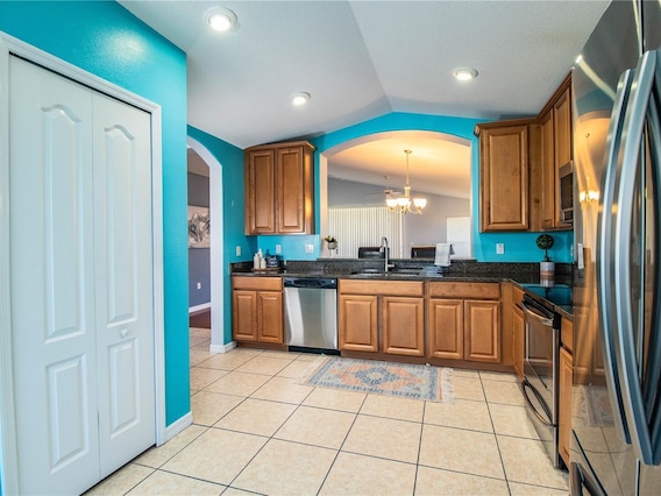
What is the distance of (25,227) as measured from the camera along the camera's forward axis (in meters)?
1.48

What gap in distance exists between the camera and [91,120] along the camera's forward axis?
1.75 m

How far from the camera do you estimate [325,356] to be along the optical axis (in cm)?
375

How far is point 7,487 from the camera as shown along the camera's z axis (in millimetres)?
1409

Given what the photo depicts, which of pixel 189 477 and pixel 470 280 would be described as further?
pixel 470 280

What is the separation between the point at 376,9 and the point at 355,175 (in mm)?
6178

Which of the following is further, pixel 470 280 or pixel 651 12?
pixel 470 280

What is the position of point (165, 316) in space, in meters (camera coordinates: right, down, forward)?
(-1.02, 0.42, 2.19)

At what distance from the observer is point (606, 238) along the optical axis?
669 mm

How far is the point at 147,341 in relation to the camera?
6.75ft

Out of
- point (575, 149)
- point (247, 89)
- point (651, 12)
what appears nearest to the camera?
point (651, 12)

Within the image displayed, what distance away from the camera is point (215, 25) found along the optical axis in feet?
6.86

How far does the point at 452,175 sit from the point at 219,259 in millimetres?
4985

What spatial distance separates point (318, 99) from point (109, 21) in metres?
1.80

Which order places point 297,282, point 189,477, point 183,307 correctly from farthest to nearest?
point 297,282, point 183,307, point 189,477

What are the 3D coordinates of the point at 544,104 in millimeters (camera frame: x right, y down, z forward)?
(1836, -1234, 3013)

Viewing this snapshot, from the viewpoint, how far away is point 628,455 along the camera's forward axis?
0.73 metres

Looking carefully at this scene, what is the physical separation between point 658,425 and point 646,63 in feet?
2.09

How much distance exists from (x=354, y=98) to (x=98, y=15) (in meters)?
2.14

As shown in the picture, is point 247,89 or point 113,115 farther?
point 247,89

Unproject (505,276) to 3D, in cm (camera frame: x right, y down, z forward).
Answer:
(177, 29, 355)

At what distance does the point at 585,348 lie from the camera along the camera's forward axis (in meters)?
0.95

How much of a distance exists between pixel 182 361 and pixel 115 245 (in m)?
0.89
